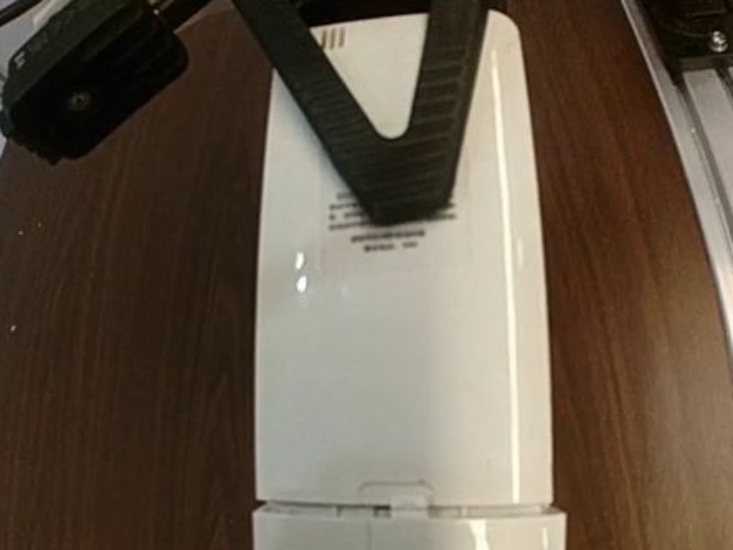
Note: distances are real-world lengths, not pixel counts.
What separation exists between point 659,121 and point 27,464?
0.505 meters

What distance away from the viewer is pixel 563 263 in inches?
10.42

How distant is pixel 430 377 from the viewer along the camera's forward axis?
9.1 centimetres

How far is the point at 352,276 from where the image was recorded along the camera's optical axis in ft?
0.327

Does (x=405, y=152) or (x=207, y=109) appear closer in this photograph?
(x=405, y=152)

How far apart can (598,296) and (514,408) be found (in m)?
0.186

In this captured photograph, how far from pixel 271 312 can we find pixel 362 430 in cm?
2.8

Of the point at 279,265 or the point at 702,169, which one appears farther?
the point at 702,169

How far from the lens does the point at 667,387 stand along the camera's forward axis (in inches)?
8.69

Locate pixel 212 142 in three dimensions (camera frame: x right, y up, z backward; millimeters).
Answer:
(-119, 103, -413)

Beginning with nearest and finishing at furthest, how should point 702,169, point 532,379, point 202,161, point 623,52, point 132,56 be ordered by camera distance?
point 532,379
point 132,56
point 702,169
point 623,52
point 202,161

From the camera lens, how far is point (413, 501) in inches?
3.38

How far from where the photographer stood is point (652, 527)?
0.199 meters

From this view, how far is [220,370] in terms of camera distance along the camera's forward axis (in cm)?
32.3

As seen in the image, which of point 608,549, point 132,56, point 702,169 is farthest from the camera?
point 702,169

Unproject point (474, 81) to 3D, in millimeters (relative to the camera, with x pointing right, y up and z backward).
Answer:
(20, 37, -102)

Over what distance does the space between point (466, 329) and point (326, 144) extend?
1.69 inches

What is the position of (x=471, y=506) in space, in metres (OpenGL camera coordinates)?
(0.017, -0.037, -0.084)

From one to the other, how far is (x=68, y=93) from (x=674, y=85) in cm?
30.3

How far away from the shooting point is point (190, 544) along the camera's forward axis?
0.936ft

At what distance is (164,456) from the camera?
1.038 feet

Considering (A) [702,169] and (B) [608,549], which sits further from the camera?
(A) [702,169]

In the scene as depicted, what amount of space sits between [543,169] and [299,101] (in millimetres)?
216
